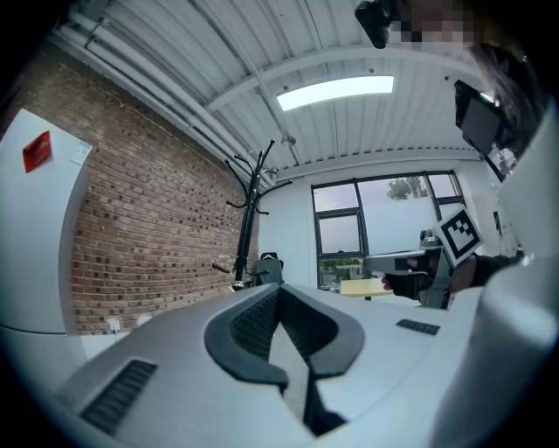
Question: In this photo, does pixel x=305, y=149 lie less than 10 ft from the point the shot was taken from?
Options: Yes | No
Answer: Yes

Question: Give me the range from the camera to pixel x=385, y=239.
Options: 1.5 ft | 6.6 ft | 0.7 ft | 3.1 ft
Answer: 6.6 ft

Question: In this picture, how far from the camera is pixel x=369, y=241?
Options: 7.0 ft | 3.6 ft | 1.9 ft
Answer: 7.0 ft

